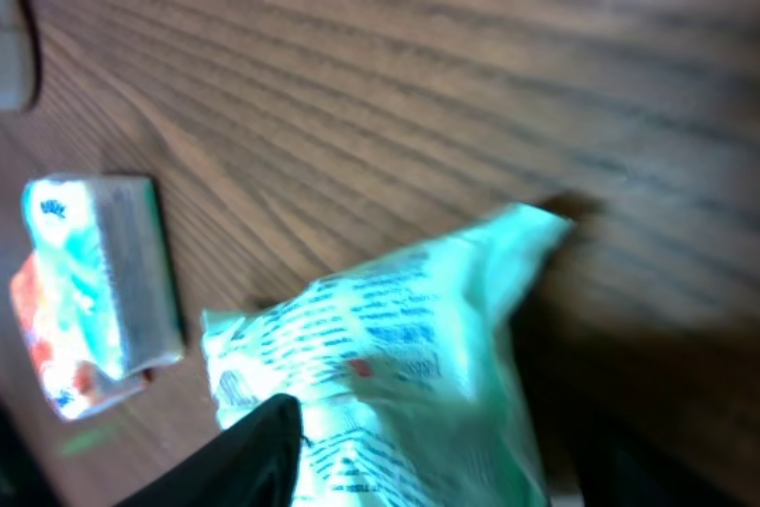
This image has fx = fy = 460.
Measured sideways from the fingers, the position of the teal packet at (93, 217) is 12.2 centimeters to the left.
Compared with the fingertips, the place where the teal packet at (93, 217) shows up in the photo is higher.
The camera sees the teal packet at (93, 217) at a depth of 15.8 centimeters.
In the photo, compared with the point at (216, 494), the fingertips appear higher.
